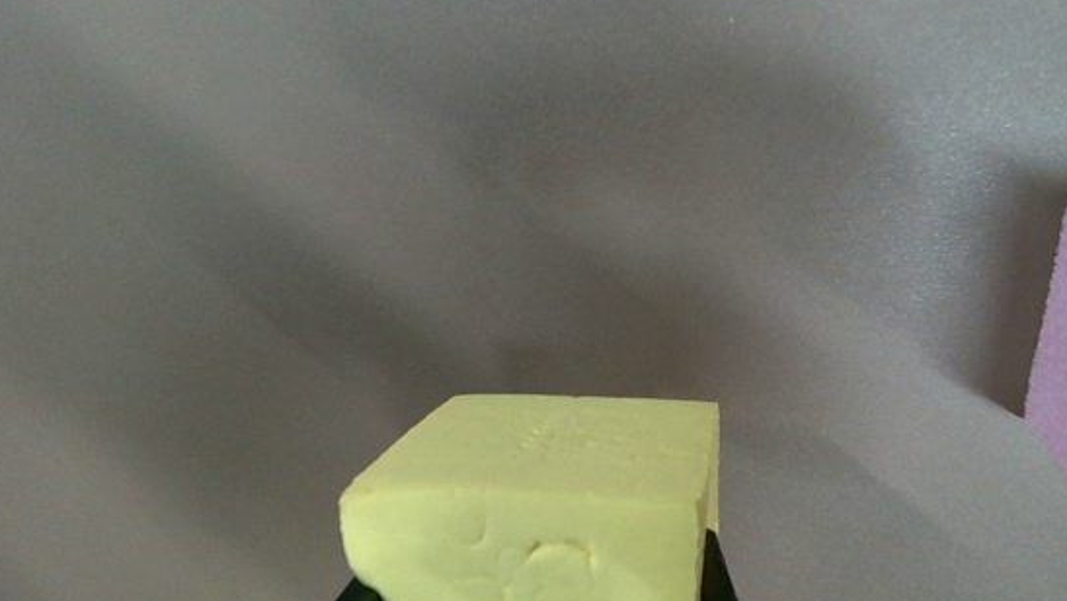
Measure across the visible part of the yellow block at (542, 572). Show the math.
Actual size ≈ 5.6 cm
Edge pixels: (355, 572), (699, 572)
Size in pixels = 699 − 355 = 344 px
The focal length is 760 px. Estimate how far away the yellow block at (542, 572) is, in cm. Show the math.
Depth = focal length × actual size / size in pixels = 760 × 5.6 / 344 = 12.4 cm
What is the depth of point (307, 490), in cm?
25.5
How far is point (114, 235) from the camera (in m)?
0.255
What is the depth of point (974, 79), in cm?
18.0
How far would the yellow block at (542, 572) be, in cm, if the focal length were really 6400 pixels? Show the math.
Depth = focal length × actual size / size in pixels = 6400 × 5.6 / 344 = 104.2 cm
